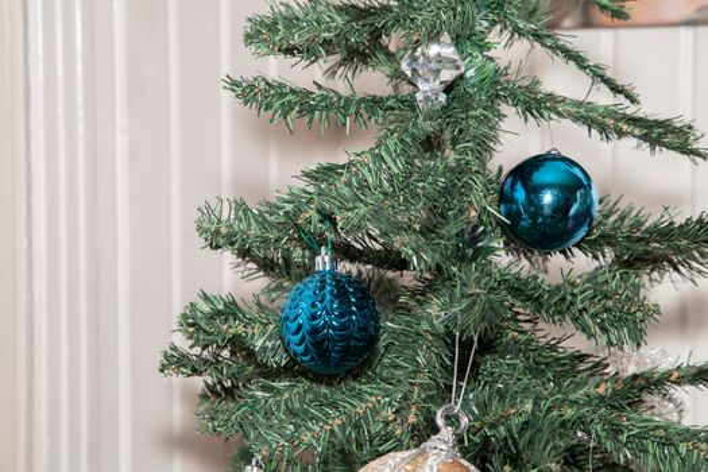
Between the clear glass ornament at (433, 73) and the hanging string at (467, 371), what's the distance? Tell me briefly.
Roughly 184 mm in a straight line.
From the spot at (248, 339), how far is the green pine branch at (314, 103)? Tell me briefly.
Around 156 mm, point to point.
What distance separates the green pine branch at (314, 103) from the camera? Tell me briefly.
Looks like 959 mm.
